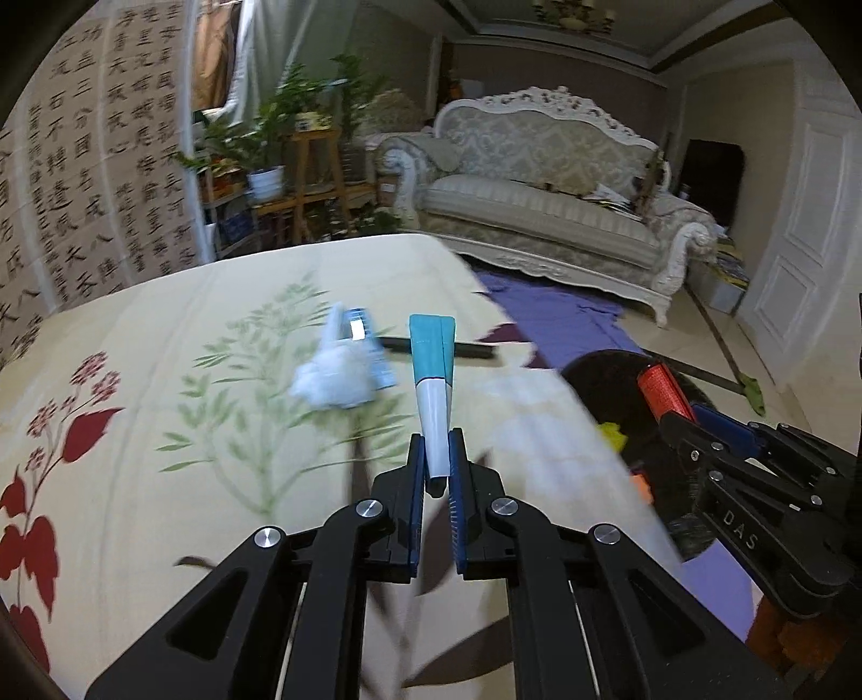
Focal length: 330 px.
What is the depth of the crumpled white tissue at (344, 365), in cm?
20.7
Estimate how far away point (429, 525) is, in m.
0.16
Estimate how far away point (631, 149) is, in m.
1.57
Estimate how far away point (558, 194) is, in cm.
149.3
